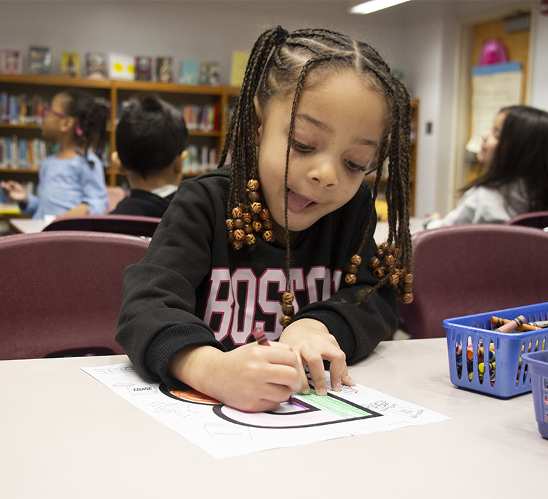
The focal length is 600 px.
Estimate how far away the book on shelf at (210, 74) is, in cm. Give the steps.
Edge pixels: (209, 61), (209, 85)
True size ≈ 23.9 cm
Apparent size = 85 - 61 = 24 px
Distance = focal length × true size / apparent size = 600 × 23.9 / 24 = 597.5 cm
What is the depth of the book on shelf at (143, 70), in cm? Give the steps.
Edge pixels: (143, 56), (143, 80)
True size ≈ 23.8 cm
Apparent size = 80 - 56 = 24 px
Distance = focal length × true size / apparent size = 600 × 23.8 / 24 = 595.0 cm
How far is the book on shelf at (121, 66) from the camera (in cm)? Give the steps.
Edge pixels: (121, 54), (121, 79)
True size ≈ 24.6 cm
Apparent size = 79 - 54 = 25 px
Distance = focal length × true size / apparent size = 600 × 24.6 / 25 = 590.4 cm
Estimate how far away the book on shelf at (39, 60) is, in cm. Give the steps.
Edge pixels: (38, 46), (38, 74)
True size ≈ 26.2 cm
Apparent size = 74 - 46 = 28 px
Distance = focal length × true size / apparent size = 600 × 26.2 / 28 = 561.4 cm
